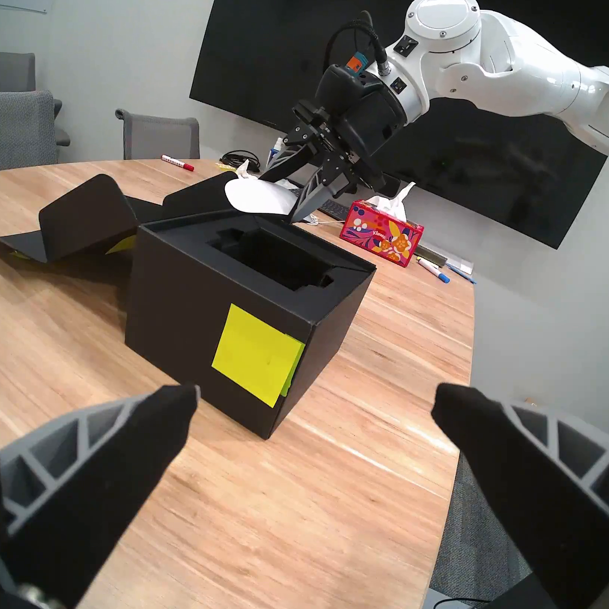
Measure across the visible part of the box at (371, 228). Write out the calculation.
Physical size ~ 22.5 cm
Edge pixels: (346, 217), (415, 247)
Size in the image = sqrt((415 - 346)**2 + (247 - 217)**2) = 75 px
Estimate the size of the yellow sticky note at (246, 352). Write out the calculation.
Physical size ~ 8.3 cm
Edge pixels: (220, 337), (291, 377)
Size in the image = sqrt((291 - 220)**2 + (377 - 337)**2) = 81 px
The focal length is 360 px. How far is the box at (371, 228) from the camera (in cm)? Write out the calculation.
Distance = focal length * physical size / size in the image = 360 * 22.5 / 75 = 108.0 cm
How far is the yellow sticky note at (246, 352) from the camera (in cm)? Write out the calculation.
Distance = focal length * physical size / size in the image = 360 * 8.3 / 81 = 36.9 cm
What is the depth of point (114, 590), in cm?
20.7
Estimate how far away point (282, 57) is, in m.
1.38
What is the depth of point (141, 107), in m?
1.78
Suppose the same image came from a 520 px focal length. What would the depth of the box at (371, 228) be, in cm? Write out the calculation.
Distance = focal length * physical size / size in the image = 520 * 22.5 / 75 = 156.0 cm
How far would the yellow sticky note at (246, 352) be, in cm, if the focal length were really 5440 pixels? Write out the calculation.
Distance = focal length * physical size / size in the image = 5440 * 8.3 / 81 = 557.4 cm
